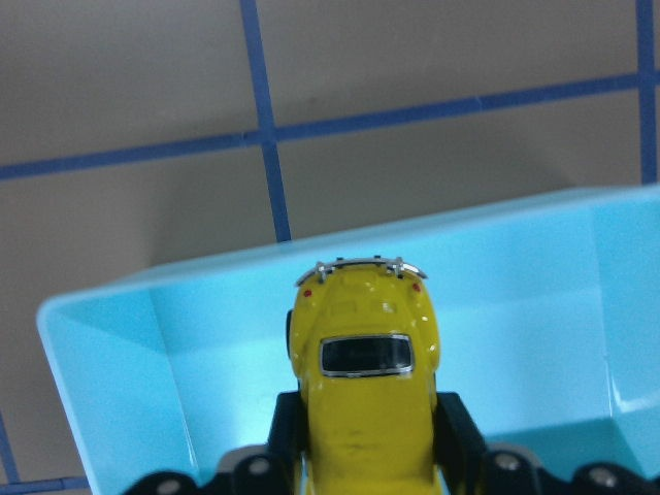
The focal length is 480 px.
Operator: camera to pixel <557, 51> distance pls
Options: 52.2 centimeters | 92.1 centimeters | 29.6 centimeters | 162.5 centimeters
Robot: 29.6 centimeters
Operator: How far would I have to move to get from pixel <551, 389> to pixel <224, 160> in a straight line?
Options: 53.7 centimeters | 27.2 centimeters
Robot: 27.2 centimeters
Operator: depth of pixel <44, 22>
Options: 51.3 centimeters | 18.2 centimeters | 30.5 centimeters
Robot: 30.5 centimeters
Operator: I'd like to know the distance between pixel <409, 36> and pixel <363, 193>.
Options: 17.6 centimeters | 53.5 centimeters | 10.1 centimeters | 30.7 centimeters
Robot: 10.1 centimeters
